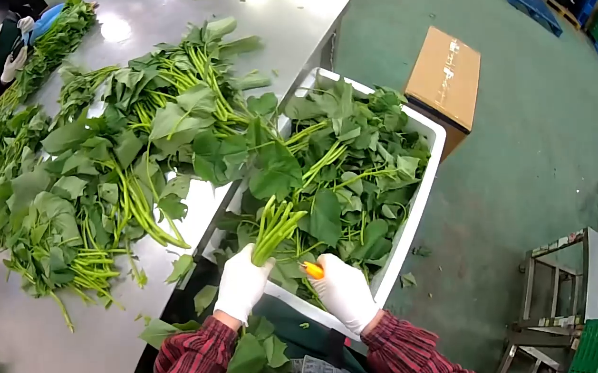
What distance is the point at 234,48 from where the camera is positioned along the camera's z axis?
2.115 ft

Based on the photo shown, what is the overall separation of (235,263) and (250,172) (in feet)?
0.812

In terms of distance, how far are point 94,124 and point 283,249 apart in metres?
0.479

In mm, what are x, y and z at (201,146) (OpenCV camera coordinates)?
(-164, -71, 479)

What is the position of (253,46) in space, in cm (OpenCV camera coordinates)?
(-10.3, -34.9, 65.8)

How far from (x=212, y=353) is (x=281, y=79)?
0.546 meters

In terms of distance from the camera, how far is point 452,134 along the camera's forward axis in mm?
974

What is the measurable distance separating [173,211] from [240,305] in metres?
0.221

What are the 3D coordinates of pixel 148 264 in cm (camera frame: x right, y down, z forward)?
(-26.1, 13.1, 44.5)

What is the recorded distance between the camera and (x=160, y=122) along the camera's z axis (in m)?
0.445

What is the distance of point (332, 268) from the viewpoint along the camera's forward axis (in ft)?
1.323

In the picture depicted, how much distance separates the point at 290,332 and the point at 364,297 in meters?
0.141

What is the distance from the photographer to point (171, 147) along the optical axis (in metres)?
0.481

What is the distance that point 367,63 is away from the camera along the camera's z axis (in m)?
1.579

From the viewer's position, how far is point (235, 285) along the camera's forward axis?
38.2 centimetres

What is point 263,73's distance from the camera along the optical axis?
2.041 feet

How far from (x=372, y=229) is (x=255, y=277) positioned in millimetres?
345

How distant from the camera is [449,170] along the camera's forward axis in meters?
1.318
